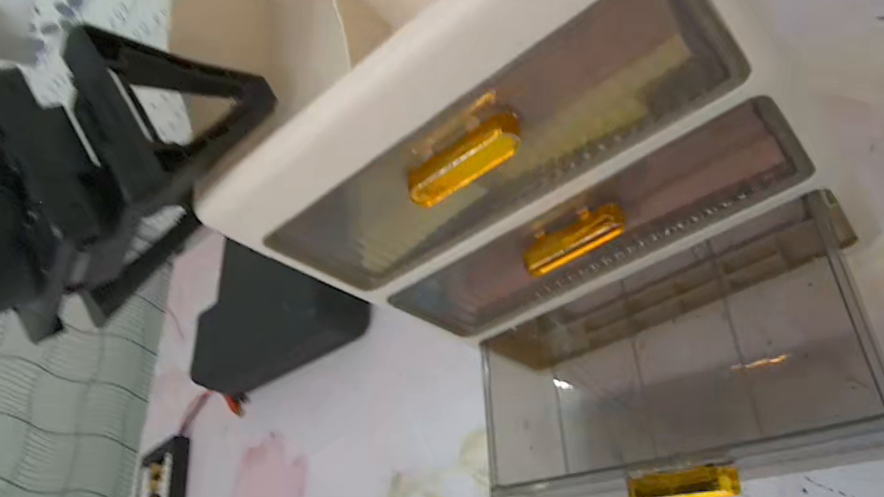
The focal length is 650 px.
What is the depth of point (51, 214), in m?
0.210
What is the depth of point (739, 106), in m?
0.232
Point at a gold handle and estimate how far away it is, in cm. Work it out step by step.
Location: (556, 248)
Edge pixels: (525, 262), (622, 212)
Size in pixels = sqrt((622 - 525)**2 + (262 - 212)**2) = 109 px
Physical size ~ 4.8 cm
Depth = focal length * physical size / size in pixels = 650 * 4.8 / 109 = 28.6 cm
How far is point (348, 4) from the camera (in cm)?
24.2
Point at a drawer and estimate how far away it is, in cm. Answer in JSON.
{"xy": [640, 59], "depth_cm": 21.2}
